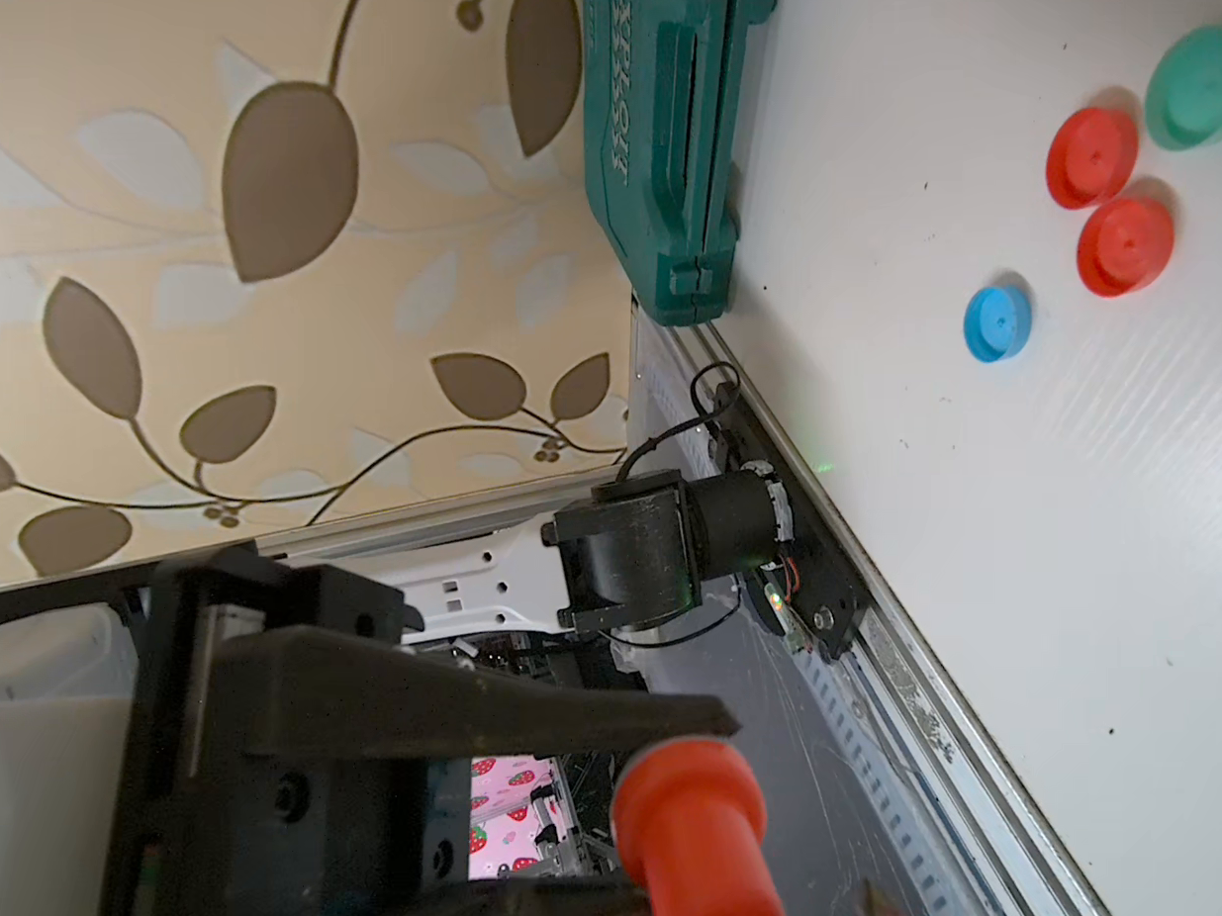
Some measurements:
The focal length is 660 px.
For a two-finger grasp, how wide is the red cap at [1096, 145]? about 2.5 centimeters
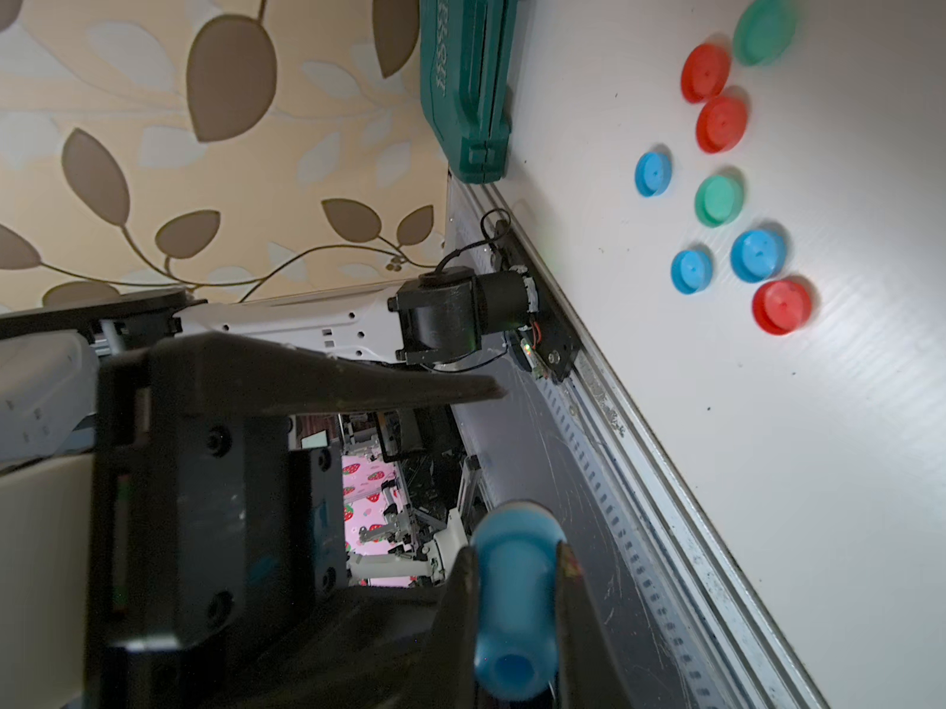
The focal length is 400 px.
For a two-finger grasp, how wide is the blue cap at [761, 249]? about 2.6 centimeters
